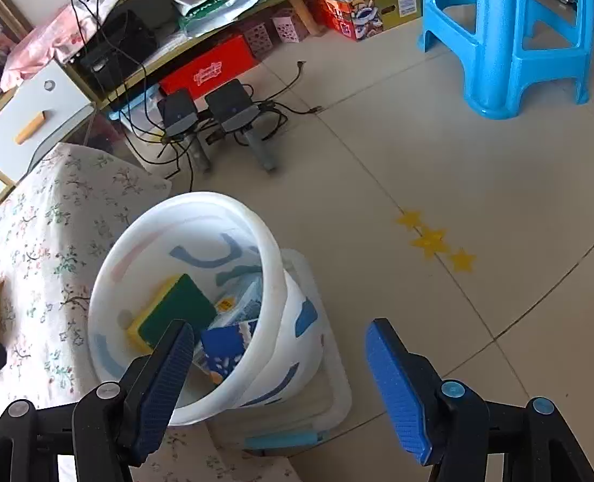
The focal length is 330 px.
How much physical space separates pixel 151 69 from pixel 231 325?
74.3cm

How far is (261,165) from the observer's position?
0.673m

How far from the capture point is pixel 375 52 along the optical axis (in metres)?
0.791

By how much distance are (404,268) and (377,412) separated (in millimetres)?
227

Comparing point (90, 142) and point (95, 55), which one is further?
point (95, 55)

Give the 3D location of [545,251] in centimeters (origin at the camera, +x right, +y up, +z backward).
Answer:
(41.9, -1.7, -44.3)

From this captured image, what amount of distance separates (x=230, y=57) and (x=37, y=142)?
609 mm

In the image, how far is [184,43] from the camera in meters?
0.706

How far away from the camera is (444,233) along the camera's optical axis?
51.6cm

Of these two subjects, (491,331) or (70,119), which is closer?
(491,331)

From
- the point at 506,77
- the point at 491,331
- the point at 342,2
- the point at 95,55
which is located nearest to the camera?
the point at 491,331

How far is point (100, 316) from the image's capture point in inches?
10.16

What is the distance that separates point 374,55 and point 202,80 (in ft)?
1.637

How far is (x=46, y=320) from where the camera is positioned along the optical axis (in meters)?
0.247

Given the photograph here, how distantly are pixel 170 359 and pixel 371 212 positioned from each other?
518mm

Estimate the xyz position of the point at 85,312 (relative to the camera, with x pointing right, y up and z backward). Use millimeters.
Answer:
(-195, -67, -257)

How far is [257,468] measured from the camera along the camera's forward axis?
31.7cm

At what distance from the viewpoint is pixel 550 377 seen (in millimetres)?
357

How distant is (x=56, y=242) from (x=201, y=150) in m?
0.468

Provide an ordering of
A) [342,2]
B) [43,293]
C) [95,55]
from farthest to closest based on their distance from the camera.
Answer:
[342,2] → [95,55] → [43,293]

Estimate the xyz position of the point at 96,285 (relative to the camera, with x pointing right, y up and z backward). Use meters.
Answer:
(-0.186, -0.042, -0.266)

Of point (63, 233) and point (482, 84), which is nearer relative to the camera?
point (63, 233)

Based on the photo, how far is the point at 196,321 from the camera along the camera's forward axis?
32.4 centimetres
